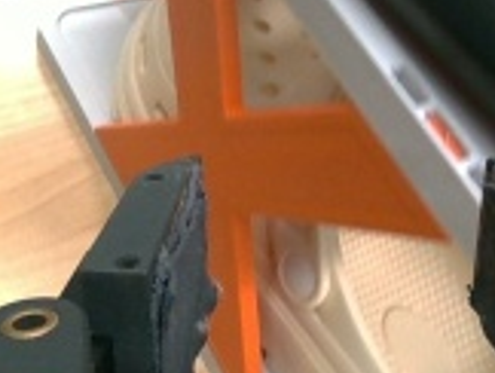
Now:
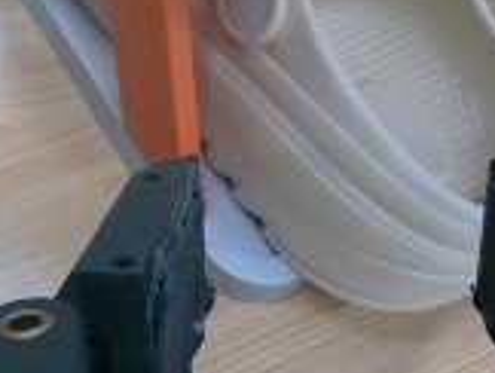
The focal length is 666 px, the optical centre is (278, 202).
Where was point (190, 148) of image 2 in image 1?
[254, 371]
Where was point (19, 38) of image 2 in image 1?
hidden
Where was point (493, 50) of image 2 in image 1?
out of view
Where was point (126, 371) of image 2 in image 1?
on the gripper
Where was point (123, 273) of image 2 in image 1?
on the gripper
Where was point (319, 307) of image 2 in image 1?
out of view
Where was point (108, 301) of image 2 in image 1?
on the gripper
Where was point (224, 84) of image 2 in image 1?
[281, 322]
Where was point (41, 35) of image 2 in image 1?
hidden
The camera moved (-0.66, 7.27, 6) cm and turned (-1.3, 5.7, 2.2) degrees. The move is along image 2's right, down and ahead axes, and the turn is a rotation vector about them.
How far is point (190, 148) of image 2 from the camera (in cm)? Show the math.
Same point in image 1: (254, 371)
Lens distortion: small
Without the rotation = (254, 371) rotated by (1.3, -5.7, -2.2) degrees = (194, 358)
Parallax in y = 358 - 148 = 210 px
Pixels from centre = 358 - 202 = 156 px
Depth = (focal length · move down - pixels from centre · move ahead) / parallax = (666 · 7.27 - 156 · 6) / 210 = (4841.82 - 936) / 210 = 3905.82 / 210 = 18.6 cm
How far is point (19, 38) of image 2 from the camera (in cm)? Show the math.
Same point in image 1: hidden, so can't triangulate
Estimated depth ≈ 22.2 cm
